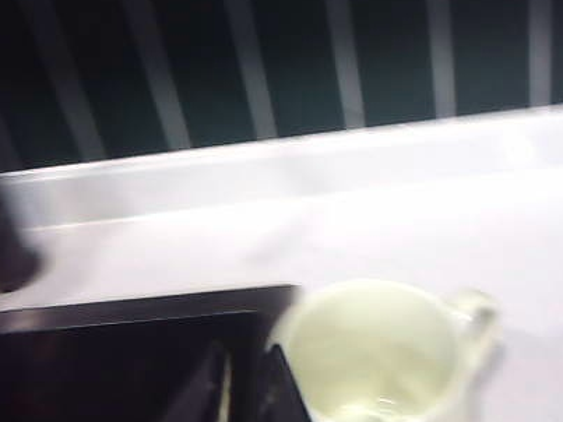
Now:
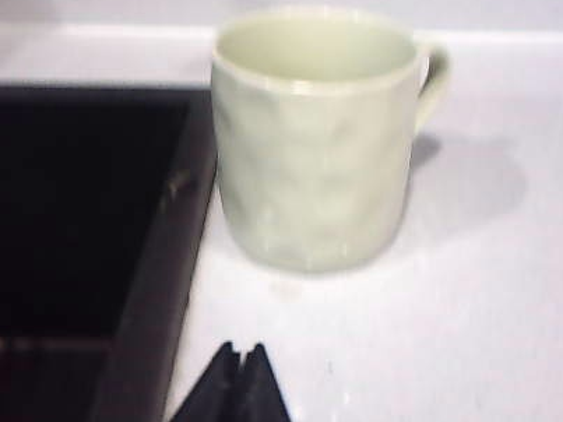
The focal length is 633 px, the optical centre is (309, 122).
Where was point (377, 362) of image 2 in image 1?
out of view
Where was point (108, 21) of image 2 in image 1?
[175, 208]
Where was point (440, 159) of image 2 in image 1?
[505, 371]
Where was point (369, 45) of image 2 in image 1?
[418, 314]
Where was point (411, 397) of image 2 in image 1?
out of view
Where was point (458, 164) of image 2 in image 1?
[520, 372]
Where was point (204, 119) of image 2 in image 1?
[275, 337]
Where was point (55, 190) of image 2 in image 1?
[150, 400]
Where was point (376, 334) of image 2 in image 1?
out of view
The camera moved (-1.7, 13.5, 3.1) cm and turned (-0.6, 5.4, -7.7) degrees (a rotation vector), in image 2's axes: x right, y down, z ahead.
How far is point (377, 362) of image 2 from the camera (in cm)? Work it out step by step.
Same point in image 1: out of view, so can't triangulate
Depth ≈ 24.0 cm
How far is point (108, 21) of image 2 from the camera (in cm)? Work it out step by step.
Same point in image 1: (175, 208)
Lens distortion: small
Without the rotation = (175, 208) rotated by (0.6, -5.4, 7.7) degrees = (101, 180)
Disparity in y = 180 - 21 = 159 px
Pixels from centre = 180 - 122 = 58 px
Depth = (focal length · move down - pixels from centre · move ahead) / disparity = (633 · 13.5 - 58 · 3.1) / 159 = (8545.5 - 179.8) / 159 = 8365.7 / 159 = 52.6 cm
